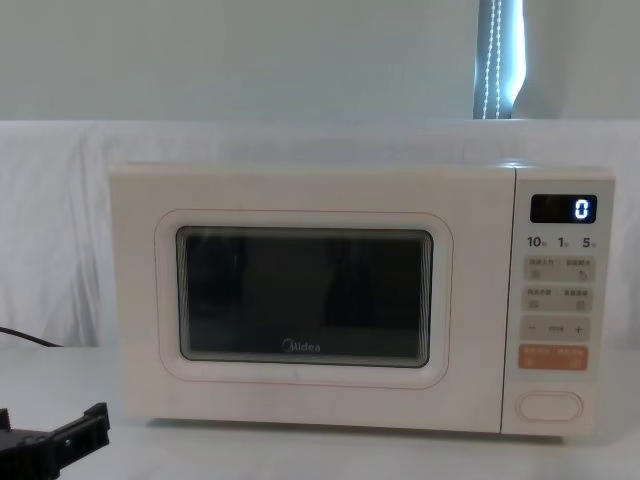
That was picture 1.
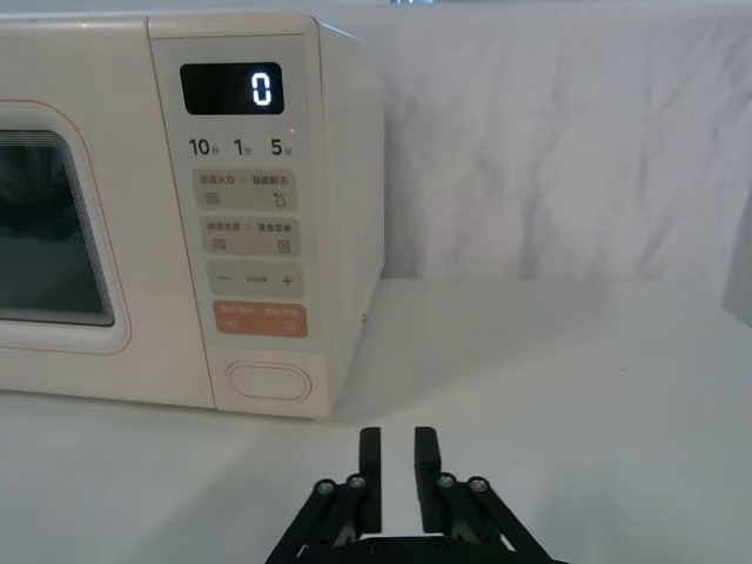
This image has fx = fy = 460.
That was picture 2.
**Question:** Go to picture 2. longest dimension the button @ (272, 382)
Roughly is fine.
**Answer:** 0.06 meters or so.

